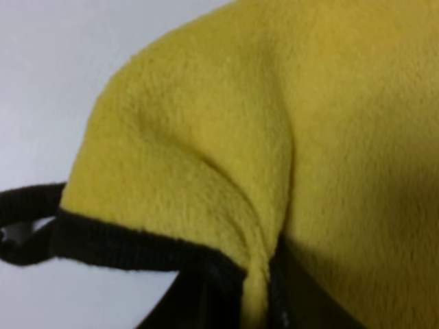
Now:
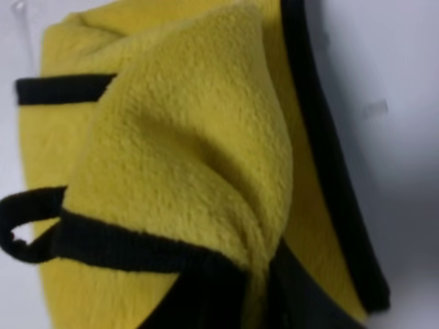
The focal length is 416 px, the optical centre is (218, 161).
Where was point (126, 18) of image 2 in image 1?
out of view
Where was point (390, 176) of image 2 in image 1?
out of view
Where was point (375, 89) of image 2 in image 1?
out of view
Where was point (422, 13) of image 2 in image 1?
out of view
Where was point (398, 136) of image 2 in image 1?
out of view
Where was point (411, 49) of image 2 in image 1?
out of view
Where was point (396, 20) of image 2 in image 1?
out of view
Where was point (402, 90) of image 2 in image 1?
out of view
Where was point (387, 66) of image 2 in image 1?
out of view
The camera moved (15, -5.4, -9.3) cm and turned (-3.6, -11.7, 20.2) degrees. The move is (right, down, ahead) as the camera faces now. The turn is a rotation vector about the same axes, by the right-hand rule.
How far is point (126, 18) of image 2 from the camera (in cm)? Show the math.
Same point in image 1: out of view, so can't triangulate
Estimated depth ≈ 18.3 cm
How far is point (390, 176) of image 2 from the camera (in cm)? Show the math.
Same point in image 1: out of view, so can't triangulate
Estimated depth ≈ 17.7 cm
